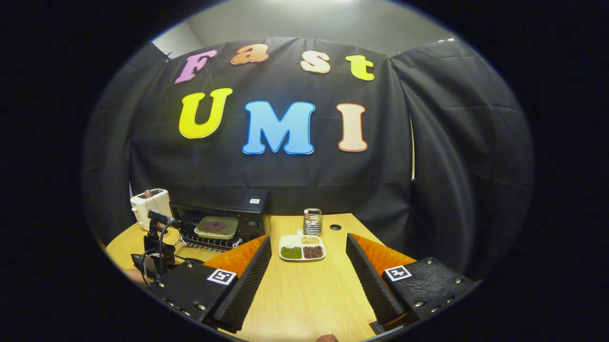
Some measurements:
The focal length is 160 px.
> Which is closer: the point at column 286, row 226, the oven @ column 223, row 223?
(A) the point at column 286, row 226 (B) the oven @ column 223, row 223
B
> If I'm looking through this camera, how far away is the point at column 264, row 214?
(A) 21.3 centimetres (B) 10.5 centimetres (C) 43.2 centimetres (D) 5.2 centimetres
C
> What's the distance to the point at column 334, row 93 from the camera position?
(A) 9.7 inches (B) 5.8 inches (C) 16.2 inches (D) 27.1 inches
D
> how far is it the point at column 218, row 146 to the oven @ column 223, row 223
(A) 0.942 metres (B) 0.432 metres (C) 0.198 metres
B
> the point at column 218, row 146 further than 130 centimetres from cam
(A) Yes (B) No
B
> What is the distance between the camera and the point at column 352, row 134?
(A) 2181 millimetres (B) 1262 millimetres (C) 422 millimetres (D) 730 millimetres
D
